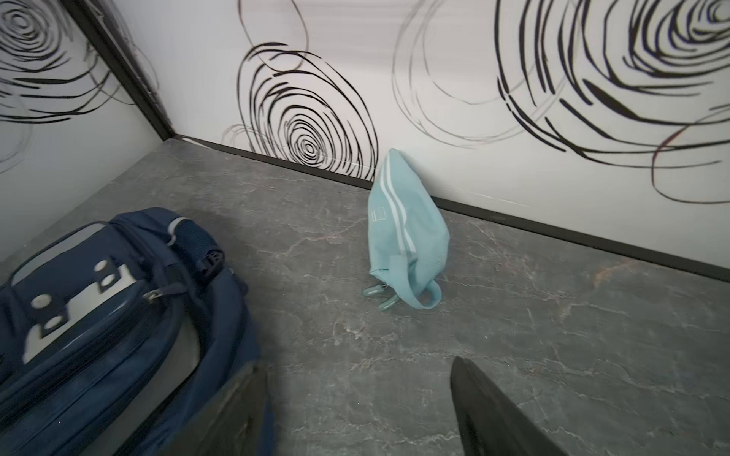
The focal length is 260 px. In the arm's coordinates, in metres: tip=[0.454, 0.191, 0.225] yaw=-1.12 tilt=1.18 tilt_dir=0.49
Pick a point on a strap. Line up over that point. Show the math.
Strap: at (399, 282)
Going straight down, the gripper lands at: (376, 427)
Gap right in the image ≈ 0.035 m
Gap up in the image ≈ 0.118 m
Image right, in the arm's axes = (cos(yaw), sin(yaw)) = (cos(-1.12), sin(-1.12)) = (0.436, -0.900)
Image up, in the arm's axes = (-sin(yaw), cos(yaw)) = (0.900, 0.436)
Move = gap right · image right + gap up · image up = 0.035 · (0.436, -0.900) + 0.118 · (0.900, 0.436) = (0.121, 0.020) m
New position = tip + move = (0.454, 0.191) + (0.121, 0.020) = (0.575, 0.211) m
Length of the move = √(0.121² + 0.020²) = 0.123 m
Already lined up (within 0.02 m)? 0.123 ≥ 0.02, so no
